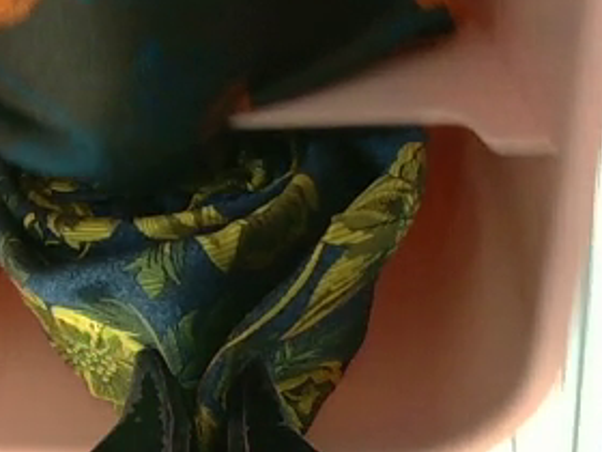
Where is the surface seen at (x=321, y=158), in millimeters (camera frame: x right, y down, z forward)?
(3, -11, 138)

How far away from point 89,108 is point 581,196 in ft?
0.237

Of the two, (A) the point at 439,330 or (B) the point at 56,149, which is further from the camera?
(A) the point at 439,330

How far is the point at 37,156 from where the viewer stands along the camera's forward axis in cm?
13.2

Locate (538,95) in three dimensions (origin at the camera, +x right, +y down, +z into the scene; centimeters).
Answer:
(3.5, -1.9, 12.9)

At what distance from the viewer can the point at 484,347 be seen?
15.5 centimetres

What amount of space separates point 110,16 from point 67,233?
0.114ft

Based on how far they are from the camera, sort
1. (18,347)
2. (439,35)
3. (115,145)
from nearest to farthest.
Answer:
(115,145) → (439,35) → (18,347)

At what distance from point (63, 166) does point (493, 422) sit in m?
0.084

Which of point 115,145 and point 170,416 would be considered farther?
point 115,145

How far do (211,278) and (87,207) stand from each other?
26mm

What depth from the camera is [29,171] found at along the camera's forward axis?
13.7 centimetres

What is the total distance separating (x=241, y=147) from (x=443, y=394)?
5.9cm

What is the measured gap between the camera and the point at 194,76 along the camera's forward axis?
12.5cm

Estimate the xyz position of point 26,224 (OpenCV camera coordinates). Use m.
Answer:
(-0.045, 0.000, 0.135)

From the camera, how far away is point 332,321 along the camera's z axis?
13.5cm

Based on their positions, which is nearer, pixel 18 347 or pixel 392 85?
pixel 392 85

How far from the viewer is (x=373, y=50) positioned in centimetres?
14.3

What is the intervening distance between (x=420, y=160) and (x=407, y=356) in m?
0.045

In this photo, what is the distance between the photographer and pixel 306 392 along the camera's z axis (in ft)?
0.461

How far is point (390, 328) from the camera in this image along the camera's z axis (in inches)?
6.79

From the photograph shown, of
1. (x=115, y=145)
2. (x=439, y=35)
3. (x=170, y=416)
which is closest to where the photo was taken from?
(x=170, y=416)

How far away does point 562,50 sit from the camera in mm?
120
